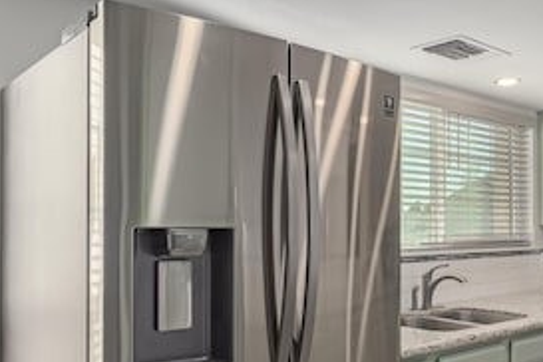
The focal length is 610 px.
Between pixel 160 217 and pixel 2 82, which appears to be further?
pixel 2 82

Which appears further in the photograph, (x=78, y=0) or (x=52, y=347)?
(x=78, y=0)

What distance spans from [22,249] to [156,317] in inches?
22.8

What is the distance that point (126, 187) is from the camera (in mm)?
1345

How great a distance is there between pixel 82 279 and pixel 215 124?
0.47 m

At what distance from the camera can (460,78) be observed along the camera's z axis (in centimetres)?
338

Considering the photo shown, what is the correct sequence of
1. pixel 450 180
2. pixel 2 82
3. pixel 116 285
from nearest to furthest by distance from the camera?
pixel 116 285 < pixel 2 82 < pixel 450 180

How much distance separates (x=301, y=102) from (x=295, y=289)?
49 centimetres

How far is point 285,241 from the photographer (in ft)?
5.08

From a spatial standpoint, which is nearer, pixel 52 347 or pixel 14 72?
pixel 52 347

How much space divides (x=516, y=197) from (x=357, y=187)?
2816mm

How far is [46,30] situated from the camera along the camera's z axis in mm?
2153

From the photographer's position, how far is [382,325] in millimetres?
1815

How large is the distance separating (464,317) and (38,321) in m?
2.38

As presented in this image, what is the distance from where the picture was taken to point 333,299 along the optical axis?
65.8 inches

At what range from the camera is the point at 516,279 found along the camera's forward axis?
4.02 meters

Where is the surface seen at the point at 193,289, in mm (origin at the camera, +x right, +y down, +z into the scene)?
(-187, 266, 1473)

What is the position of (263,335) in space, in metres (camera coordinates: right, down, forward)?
(-0.02, 0.39, 1.50)

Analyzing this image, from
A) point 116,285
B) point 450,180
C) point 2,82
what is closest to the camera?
point 116,285

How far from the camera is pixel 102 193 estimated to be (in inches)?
52.1

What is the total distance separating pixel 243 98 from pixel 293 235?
37 centimetres

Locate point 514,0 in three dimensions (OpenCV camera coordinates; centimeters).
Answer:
(87, -64, 216)

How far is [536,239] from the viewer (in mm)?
4225
